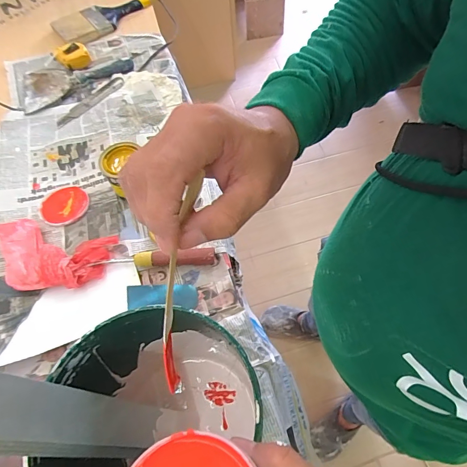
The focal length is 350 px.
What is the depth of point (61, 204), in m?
0.591
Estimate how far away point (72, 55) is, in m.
0.743
